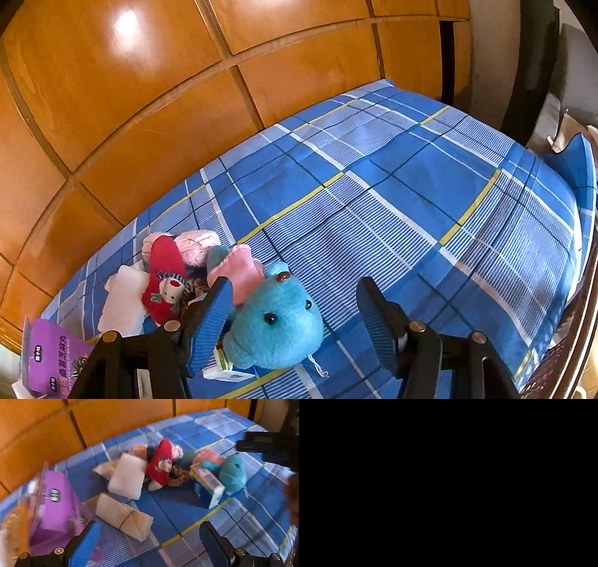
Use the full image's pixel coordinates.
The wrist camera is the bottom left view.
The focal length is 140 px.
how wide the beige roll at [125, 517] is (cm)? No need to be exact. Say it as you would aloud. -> Five centimetres
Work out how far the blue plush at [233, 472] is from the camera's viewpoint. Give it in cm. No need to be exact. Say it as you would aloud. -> Twenty-one centimetres
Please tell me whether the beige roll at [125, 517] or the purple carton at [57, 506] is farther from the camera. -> The beige roll
